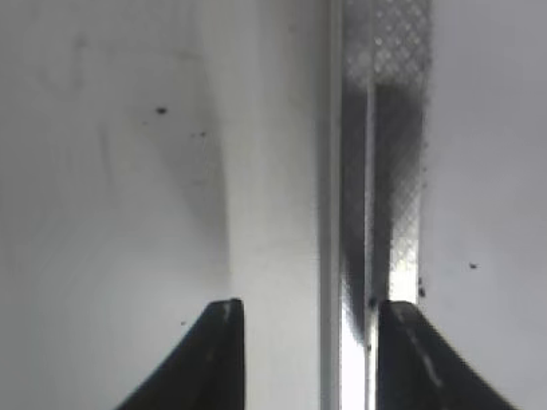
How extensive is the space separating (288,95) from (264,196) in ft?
0.065

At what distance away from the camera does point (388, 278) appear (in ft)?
0.422

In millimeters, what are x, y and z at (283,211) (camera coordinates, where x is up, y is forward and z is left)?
(-1, 127, -2)

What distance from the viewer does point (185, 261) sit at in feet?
0.426

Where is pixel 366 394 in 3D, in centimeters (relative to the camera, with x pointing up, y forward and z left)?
(-3.9, 13.8, -1.9)

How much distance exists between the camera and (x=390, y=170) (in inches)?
4.78

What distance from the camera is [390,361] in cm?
10.5

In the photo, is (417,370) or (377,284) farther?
(377,284)

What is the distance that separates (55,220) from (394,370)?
0.068m

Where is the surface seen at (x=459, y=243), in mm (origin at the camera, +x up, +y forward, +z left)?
(-7, 127, -36)

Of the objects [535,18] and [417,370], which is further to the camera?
[535,18]

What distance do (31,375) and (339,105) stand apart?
0.271 feet

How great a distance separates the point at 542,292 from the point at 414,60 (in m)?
0.054

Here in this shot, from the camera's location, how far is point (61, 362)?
0.136 meters

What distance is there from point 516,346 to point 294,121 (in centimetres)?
6.5

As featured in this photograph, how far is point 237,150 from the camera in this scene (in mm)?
122

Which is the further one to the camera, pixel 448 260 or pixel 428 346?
pixel 448 260

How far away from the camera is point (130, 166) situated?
0.123m

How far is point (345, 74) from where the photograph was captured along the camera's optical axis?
0.381 ft

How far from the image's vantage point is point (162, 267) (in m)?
0.130
